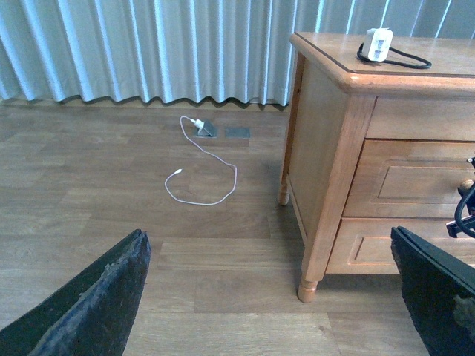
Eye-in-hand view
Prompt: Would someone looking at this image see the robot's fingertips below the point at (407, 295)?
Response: No.

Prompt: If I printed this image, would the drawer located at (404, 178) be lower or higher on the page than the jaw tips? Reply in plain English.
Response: The drawer located at (404, 178) is higher in the image.

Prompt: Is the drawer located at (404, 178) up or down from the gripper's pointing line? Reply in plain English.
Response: To aim directly at the drawer located at (404, 178), the end effector must shift, in its own frame, down.

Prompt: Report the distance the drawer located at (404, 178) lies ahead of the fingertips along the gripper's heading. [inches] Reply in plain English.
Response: Moving straight along its axis, the tool tip reaches the level of the drawer located at (404, 178) after 12.9 inches.

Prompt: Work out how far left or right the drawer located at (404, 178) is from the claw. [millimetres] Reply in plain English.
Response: The TCP must translate sideways to align with the drawer located at (404, 178), by 256 millimetres right.

